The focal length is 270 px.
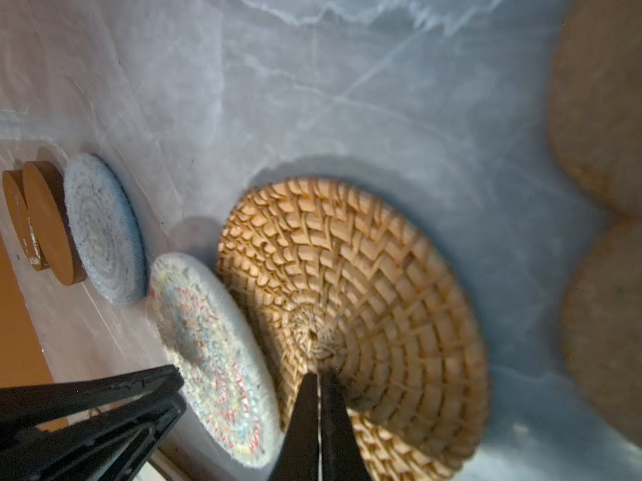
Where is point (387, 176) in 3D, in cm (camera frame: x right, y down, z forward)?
(1.8, -1.7, 7.3)

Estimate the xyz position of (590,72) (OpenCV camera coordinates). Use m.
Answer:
(0.045, -0.027, 0.044)

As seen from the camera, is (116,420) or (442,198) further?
(116,420)

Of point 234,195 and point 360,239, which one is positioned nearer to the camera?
point 360,239

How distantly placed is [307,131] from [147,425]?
13.3 cm

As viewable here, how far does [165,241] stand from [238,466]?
133 millimetres

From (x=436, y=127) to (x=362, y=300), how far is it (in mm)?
48

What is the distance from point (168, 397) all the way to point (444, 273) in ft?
0.425

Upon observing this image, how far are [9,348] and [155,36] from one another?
0.731 m

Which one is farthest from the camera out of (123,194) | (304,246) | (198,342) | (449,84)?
(123,194)

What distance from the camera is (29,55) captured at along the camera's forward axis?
8.20 inches

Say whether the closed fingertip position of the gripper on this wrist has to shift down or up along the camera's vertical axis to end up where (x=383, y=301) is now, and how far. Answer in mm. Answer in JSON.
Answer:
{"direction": "up", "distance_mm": 32}

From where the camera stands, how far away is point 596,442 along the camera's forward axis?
0.202ft

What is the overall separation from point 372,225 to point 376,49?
0.042 meters

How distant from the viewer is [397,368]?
3.08 inches

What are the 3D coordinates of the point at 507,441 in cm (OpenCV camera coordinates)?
(5.0, 5.0, 7.3)

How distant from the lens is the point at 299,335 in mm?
100

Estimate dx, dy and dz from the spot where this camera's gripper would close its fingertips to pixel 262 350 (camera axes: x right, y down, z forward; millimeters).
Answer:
(-24, -5, 18)

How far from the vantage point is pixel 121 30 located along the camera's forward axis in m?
0.129

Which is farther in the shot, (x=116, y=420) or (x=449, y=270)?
(x=116, y=420)

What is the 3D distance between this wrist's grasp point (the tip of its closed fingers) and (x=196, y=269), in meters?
0.068

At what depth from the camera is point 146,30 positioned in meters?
0.118

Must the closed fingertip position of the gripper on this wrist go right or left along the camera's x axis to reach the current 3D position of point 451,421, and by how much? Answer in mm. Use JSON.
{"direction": "right", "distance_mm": 35}

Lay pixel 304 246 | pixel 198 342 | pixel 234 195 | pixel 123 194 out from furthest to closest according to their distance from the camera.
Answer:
pixel 123 194 → pixel 198 342 → pixel 234 195 → pixel 304 246

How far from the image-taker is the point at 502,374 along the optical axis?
0.227 ft

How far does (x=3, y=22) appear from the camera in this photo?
225 millimetres

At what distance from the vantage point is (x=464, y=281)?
0.069m
